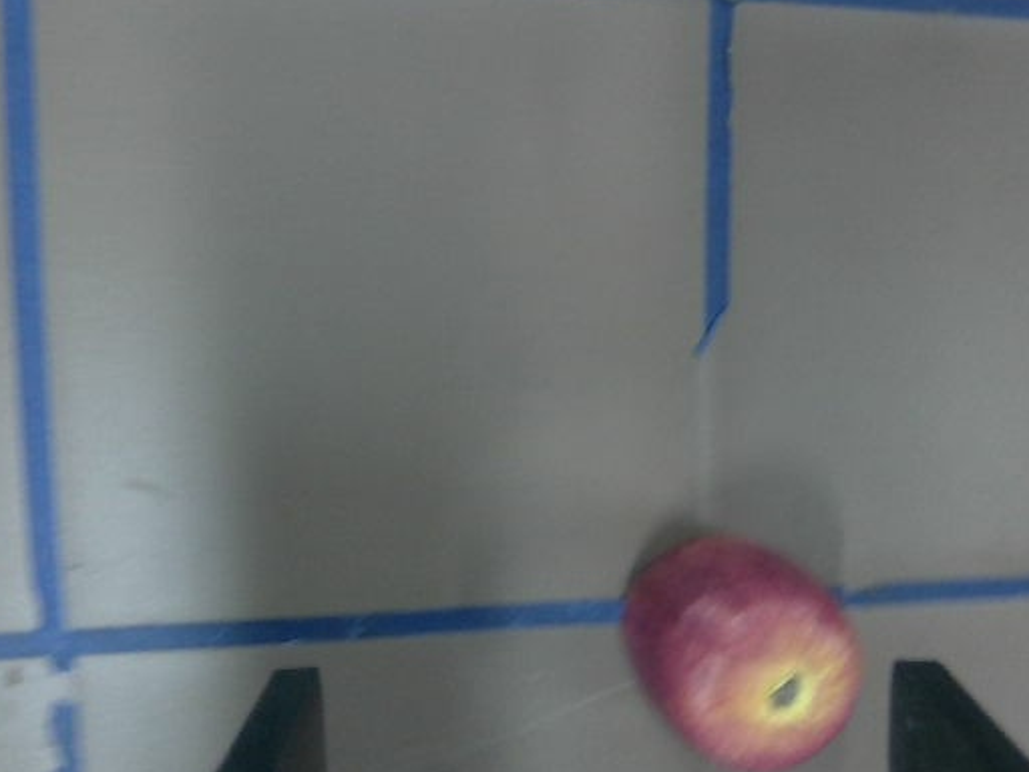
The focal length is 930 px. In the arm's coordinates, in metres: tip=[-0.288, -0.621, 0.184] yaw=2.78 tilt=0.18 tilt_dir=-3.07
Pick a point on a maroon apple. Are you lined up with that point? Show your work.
Maroon apple: pixel (744, 648)
Where the gripper would land: (482, 488)
Gap right in the picture ~ 0.078 m
Gap up in the picture ~ -0.046 m
Picture right, in the arm's axes = (cos(yaw), sin(yaw)) = (cos(2.78), sin(2.78)) = (-0.935, 0.354)
Picture up, in the arm's axes = (-sin(yaw), cos(yaw)) = (-0.354, -0.935)
Move = gap right * picture right + gap up * picture up = 0.078 * (-0.935, 0.354) + (-0.046) * (-0.354, -0.935) = (-0.057, 0.071) m
New position = tip + move = (-0.288, -0.621) + (-0.057, 0.071) = (-0.345, -0.550) m
Length of the move = sqrt((-0.057)**2 + 0.071**2) = 0.091 m
Lined up (within 0.02 m)? 0.091 >= 0.02, so no
